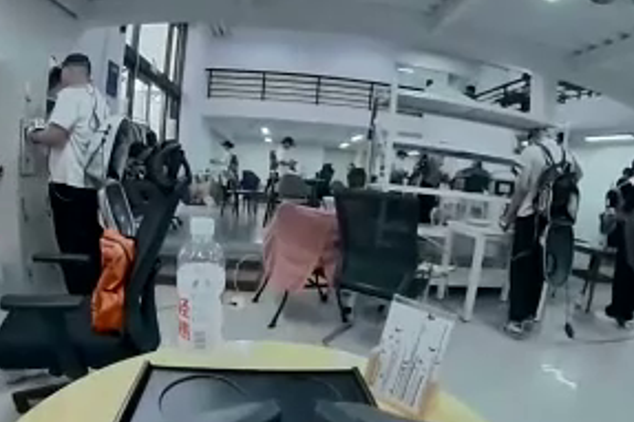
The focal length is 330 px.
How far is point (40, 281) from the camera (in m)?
2.248
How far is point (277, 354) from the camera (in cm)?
52.3
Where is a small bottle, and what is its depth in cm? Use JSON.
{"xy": [202, 257], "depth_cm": 40.8}
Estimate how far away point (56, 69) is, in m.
2.209
